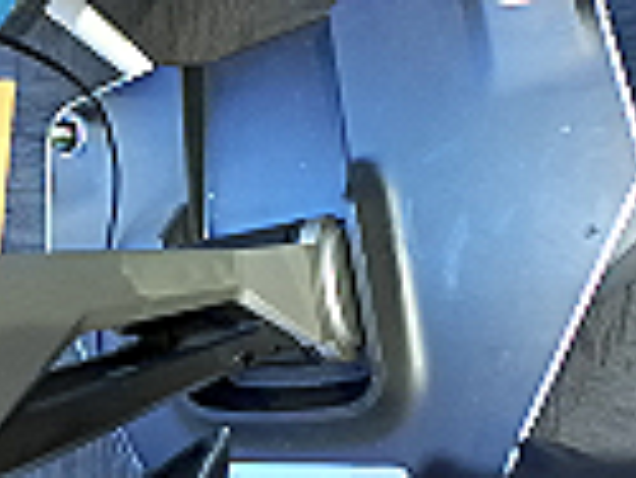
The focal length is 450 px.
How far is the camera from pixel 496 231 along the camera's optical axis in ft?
1.275

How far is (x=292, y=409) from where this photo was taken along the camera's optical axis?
42.1cm

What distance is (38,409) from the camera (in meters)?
0.166

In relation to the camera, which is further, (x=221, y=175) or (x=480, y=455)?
(x=221, y=175)

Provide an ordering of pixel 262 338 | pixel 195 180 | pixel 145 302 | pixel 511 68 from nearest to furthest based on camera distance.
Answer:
pixel 145 302, pixel 262 338, pixel 511 68, pixel 195 180

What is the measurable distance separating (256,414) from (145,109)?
1.275 feet

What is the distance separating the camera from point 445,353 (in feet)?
1.280

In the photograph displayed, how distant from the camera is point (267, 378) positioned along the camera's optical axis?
0.482 m

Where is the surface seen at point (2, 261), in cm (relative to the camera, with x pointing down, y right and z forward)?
(0.9, -11.8, 16.0)

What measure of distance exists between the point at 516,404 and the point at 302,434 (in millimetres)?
192

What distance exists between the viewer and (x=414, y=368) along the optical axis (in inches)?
15.59

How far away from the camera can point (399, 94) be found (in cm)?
43.4

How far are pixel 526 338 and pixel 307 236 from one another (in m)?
0.198

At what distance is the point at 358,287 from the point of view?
1.317ft

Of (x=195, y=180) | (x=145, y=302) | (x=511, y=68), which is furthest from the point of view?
(x=195, y=180)

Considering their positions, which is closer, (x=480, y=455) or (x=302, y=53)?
(x=480, y=455)

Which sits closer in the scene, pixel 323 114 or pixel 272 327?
pixel 272 327

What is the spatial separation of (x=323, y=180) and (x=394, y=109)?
4.07 inches

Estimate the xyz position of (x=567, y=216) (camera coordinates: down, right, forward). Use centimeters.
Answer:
(-1.9, 20.3, 37.1)

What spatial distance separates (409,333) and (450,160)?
6.33 inches

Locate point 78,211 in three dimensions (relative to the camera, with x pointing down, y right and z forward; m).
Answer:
(-0.036, -0.310, 0.561)

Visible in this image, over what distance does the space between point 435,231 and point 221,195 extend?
0.253 metres

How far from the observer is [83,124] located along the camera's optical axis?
1.867ft
